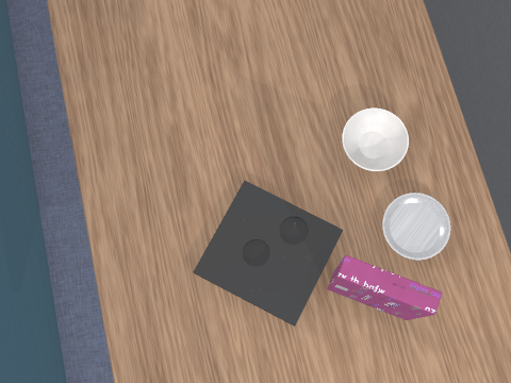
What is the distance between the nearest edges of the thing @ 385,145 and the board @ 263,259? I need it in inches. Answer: 3.2in
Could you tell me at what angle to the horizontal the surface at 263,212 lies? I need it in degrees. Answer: 0°
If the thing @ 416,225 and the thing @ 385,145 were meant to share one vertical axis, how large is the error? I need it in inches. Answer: 4.7in
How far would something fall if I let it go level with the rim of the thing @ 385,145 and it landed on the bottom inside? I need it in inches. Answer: 0.8in
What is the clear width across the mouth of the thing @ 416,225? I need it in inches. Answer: 3.2in
